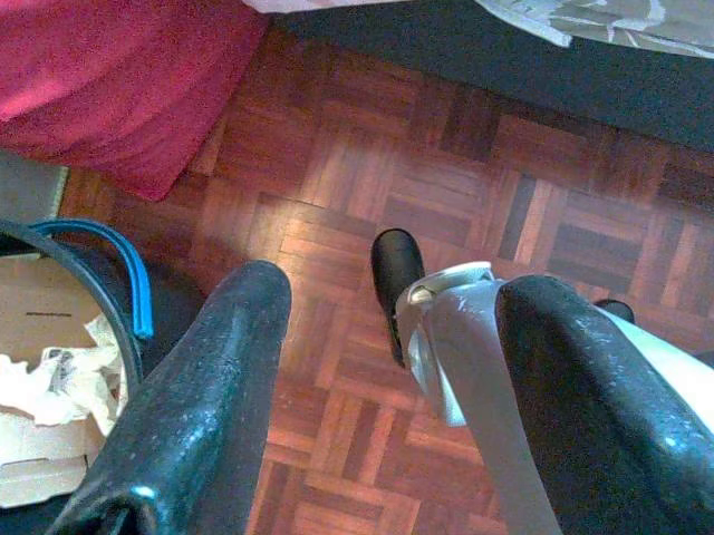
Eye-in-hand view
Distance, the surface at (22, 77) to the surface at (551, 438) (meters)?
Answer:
Approximately 0.462 m
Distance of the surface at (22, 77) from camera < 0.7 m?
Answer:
Yes
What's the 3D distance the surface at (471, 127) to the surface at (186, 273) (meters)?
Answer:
Approximately 0.469 m
